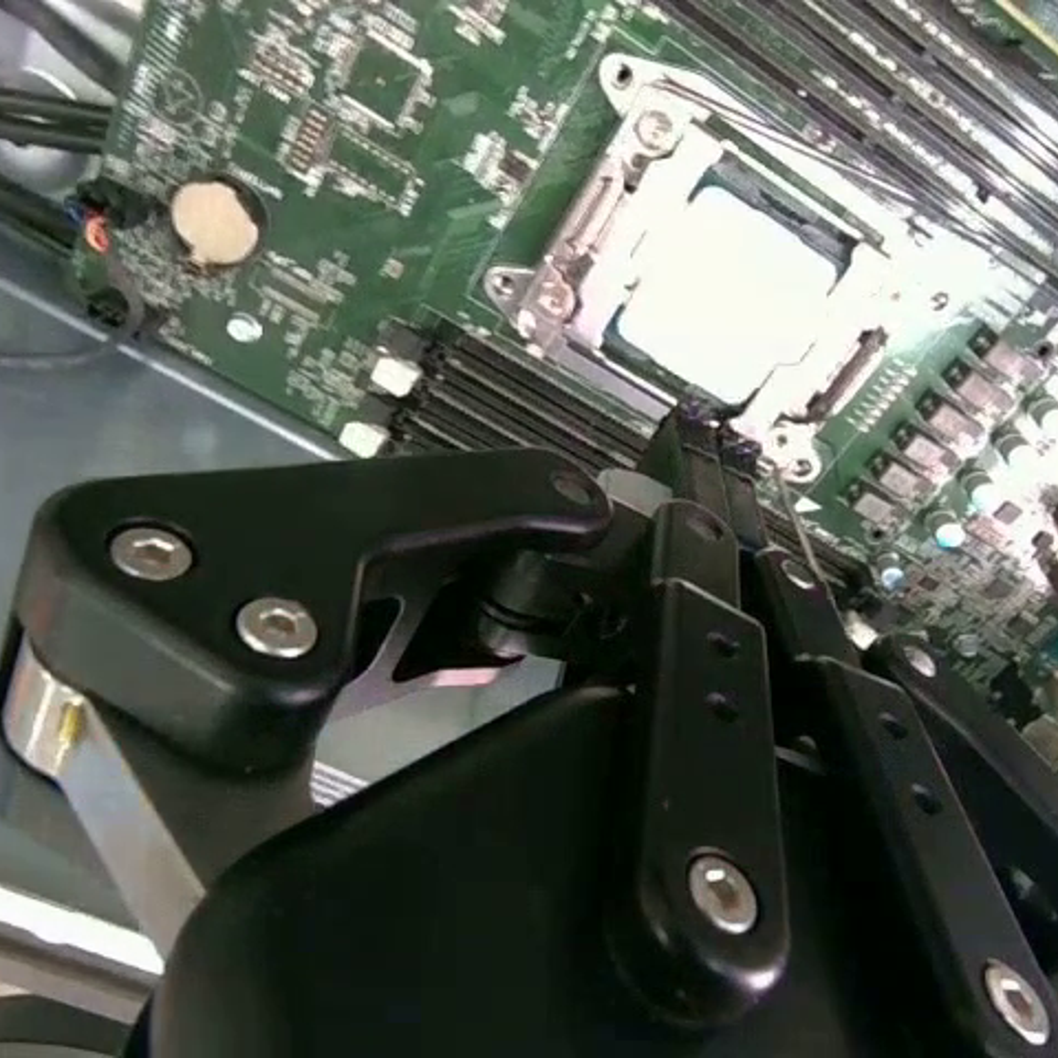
Question: need width of the cpu at (726, 281)
Answer: Around 43 mm across.

Question: i need the depth for the cpu at (726, 281)
Answer: It's 208 mm away.

Question: What's the distance to the socket at (587, 223) from the camera position?
Answer: It's roughly 205 mm from the lens.

